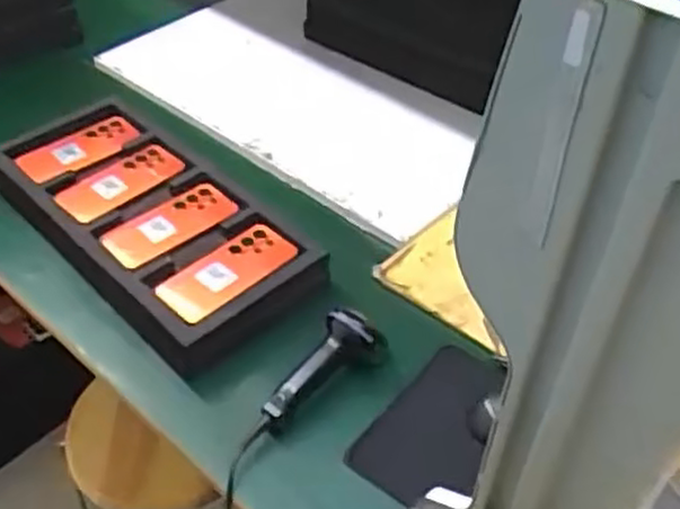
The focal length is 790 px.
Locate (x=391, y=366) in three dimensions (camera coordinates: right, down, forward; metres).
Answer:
(0.059, 0.128, 0.903)

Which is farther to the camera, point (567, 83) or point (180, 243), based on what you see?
point (180, 243)

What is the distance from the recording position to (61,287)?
1028 mm

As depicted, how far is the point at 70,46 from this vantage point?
156.3 centimetres

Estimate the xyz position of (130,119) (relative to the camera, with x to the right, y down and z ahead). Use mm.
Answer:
(-320, -206, 1196)

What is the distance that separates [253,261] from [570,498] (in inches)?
24.91

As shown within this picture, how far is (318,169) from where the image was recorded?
5.596 ft

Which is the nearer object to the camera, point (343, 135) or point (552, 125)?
point (552, 125)

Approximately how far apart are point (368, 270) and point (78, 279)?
0.38m

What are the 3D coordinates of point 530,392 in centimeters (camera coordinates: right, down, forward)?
(9.4, 6.8, 39.1)

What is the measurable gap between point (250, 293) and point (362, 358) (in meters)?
0.17

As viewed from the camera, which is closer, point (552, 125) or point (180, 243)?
point (552, 125)

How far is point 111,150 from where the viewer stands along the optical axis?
1.18m

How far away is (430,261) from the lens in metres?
1.05

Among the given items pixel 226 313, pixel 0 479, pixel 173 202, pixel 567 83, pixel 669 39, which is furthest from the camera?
pixel 0 479

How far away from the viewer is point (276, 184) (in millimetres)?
1135

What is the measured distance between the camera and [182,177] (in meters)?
1.08

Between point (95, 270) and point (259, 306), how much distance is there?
23.0cm

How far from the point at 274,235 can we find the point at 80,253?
258mm

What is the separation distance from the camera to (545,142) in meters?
0.31

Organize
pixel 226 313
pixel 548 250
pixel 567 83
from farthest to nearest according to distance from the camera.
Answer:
1. pixel 226 313
2. pixel 548 250
3. pixel 567 83

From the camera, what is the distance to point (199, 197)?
1.06 m

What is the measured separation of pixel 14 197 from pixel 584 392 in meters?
0.96
